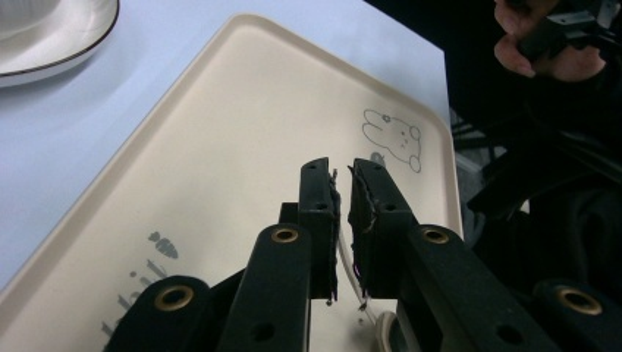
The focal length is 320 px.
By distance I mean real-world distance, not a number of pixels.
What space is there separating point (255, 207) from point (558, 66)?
31.6 cm

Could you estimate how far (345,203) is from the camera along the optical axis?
0.26 m

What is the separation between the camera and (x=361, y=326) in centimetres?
20.8

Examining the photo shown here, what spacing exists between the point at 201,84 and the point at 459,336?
25.7 cm

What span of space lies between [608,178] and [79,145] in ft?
1.96

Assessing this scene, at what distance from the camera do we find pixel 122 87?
0.23m

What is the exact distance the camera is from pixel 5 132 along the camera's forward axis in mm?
181

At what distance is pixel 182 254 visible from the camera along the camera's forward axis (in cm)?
18.4

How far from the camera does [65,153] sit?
18.8 cm

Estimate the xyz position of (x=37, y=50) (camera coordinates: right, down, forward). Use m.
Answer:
(-0.178, -0.082, 0.206)

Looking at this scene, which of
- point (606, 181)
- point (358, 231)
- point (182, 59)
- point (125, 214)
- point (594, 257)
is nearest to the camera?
point (358, 231)

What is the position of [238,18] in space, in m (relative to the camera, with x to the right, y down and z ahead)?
(-0.072, -0.156, 0.312)

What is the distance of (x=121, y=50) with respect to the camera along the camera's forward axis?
246mm

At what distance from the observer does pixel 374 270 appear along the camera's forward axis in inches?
3.20

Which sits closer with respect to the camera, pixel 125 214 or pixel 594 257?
pixel 125 214

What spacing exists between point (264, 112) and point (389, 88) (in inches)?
6.38

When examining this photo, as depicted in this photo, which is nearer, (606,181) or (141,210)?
(141,210)

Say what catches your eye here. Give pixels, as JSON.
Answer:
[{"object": "pale handle", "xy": [352, 276]}]
